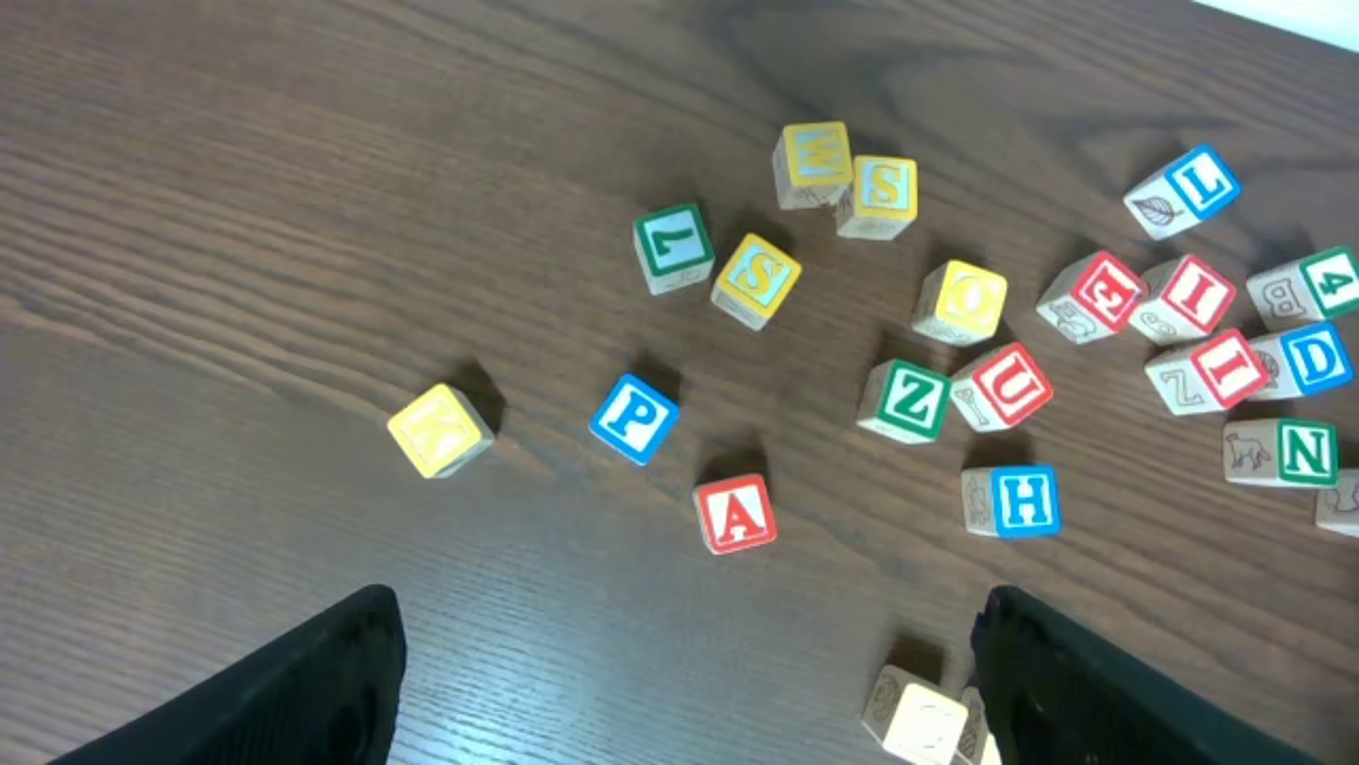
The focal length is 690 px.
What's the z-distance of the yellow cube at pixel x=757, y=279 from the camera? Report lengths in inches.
12.4in
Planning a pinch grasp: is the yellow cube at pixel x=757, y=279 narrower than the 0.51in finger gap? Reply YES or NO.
NO
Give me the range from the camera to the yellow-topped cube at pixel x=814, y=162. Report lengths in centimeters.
32.3cm
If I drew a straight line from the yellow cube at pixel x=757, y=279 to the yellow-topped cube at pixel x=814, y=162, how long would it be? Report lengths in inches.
2.5in
